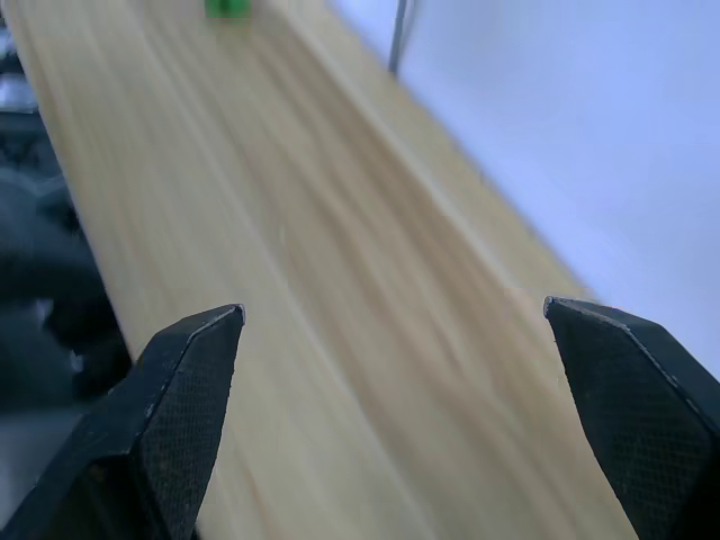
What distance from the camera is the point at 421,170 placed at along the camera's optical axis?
360 mm

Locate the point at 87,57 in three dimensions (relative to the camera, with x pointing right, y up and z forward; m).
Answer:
(-0.241, 0.186, 0.380)

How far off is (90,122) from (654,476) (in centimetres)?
40.3

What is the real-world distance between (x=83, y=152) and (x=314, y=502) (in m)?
0.292

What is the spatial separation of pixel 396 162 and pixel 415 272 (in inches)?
4.06

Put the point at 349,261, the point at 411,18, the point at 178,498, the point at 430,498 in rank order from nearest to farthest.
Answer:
1. the point at 178,498
2. the point at 430,498
3. the point at 349,261
4. the point at 411,18

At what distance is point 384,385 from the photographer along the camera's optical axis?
265 millimetres

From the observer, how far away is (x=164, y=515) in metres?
0.063

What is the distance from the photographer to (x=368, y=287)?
29.7cm

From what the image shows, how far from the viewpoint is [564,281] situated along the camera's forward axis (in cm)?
33.3

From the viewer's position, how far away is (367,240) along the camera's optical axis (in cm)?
31.7

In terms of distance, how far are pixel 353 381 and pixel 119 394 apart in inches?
8.15

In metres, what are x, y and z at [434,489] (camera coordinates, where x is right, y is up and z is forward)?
(0.041, -0.121, 0.240)

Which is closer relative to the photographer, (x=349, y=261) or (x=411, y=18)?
(x=349, y=261)

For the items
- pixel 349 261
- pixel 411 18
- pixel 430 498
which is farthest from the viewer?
pixel 411 18

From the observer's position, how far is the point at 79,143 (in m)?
0.326

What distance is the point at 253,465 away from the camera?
22.8 cm

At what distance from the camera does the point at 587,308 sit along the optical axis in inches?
3.64

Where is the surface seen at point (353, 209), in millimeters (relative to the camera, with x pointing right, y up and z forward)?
(-5, 44, 329)

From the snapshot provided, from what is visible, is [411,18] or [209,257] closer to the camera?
[209,257]

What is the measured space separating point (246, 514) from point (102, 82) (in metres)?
0.356

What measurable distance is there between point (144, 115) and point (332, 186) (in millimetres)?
164

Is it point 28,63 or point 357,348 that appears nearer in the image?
point 357,348
